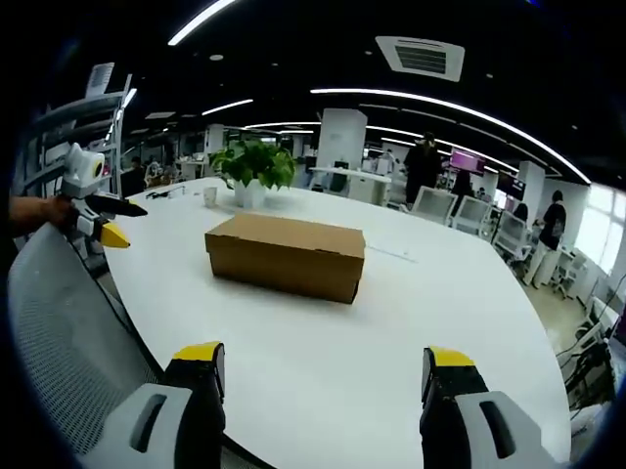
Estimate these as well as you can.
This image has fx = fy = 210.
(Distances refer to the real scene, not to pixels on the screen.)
how far pixel (423,189) from pixel (469,232)
Roughly is fine. Write numbers in words.
Answer: Four feet.
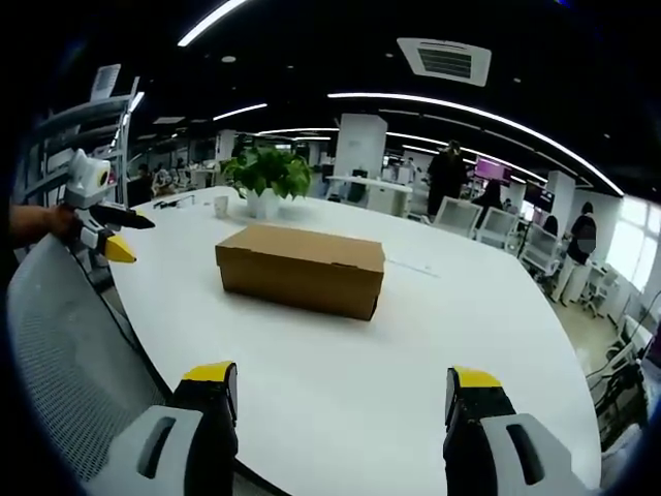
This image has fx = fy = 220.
how far pixel (442,114) from pixel (402,413)
Roughly is fine. Write numbers in words.
Answer: Nineteen feet.
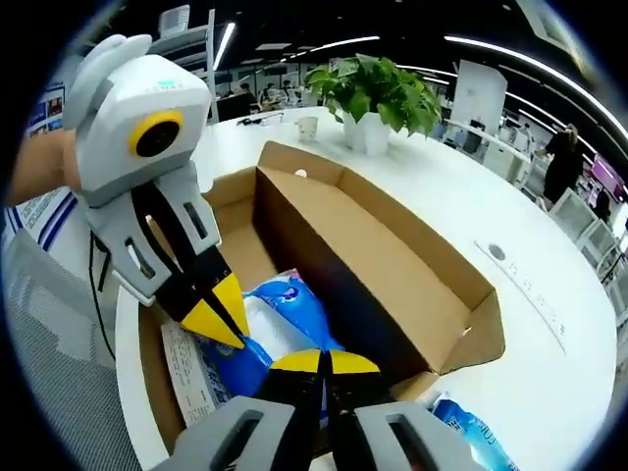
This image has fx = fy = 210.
how far pixel (218,102) from pixel (384,339)
Roughly is fine. Write numbers in words.
Answer: Nine feet.
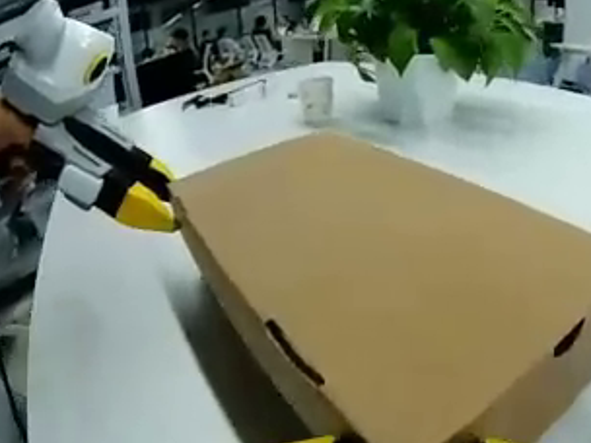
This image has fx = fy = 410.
how far pixel (150,26) from pixel (123,10)
Roughly is fine. Write numbers in words.
Answer: Sixteen feet.
